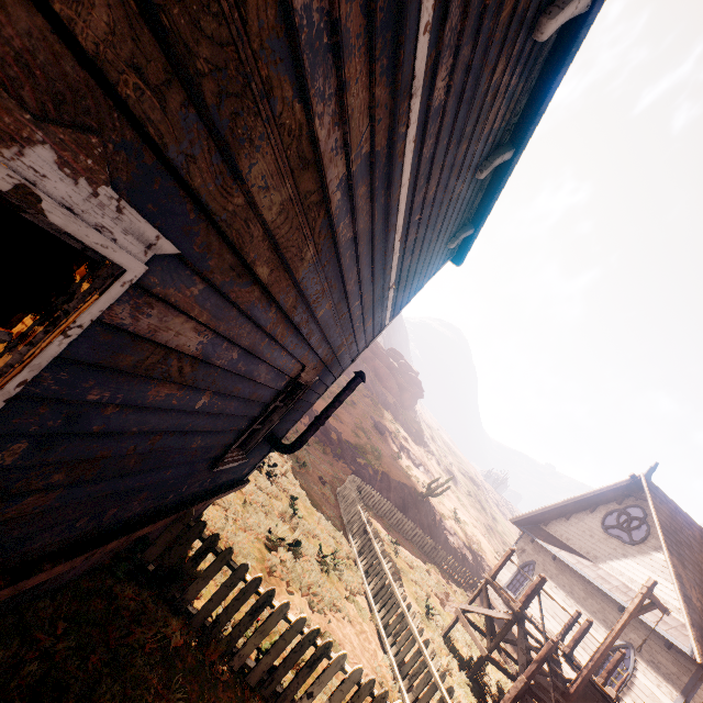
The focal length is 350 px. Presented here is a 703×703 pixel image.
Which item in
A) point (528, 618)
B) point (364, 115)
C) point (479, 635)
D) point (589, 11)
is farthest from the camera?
point (479, 635)

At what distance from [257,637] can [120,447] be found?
3689 mm

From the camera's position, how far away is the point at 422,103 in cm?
228

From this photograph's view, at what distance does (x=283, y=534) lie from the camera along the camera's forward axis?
7.96 meters

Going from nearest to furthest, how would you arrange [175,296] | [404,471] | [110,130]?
1. [110,130]
2. [175,296]
3. [404,471]

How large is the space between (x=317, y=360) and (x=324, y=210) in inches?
108

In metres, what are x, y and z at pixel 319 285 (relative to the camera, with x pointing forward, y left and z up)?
(3.00, 0.28, 0.57)

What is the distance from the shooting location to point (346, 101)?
172cm

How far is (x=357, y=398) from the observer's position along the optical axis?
35.0 meters

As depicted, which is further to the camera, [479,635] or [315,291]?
[479,635]

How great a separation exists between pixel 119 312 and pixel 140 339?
273 mm

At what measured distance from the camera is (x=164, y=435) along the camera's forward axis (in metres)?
2.73

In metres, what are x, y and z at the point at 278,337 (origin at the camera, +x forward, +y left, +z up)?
(3.12, 0.65, 0.12)

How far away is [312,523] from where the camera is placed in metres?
10.3

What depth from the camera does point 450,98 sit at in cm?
252

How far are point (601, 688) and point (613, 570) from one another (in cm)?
675

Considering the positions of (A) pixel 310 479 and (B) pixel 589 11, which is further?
(A) pixel 310 479

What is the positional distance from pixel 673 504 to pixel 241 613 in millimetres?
19858

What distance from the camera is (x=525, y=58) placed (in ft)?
10.2

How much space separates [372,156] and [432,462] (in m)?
44.6

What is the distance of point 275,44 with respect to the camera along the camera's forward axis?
4.13 feet

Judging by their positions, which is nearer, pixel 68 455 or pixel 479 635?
pixel 68 455

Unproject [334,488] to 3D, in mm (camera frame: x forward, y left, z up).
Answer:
(16828, 815, -6547)
